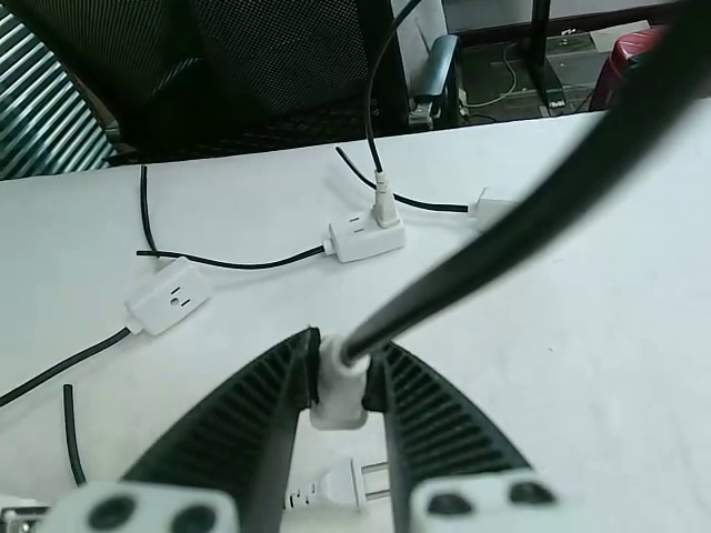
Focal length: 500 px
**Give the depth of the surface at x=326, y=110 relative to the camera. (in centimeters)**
about 58.9 centimeters

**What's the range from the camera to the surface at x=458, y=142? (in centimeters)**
about 38.3 centimeters

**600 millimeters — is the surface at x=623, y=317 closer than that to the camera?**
yes

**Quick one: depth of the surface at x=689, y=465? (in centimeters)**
about 21.7 centimeters

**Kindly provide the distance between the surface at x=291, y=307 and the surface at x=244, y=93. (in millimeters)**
about 366 millimeters

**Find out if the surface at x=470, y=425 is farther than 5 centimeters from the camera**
yes

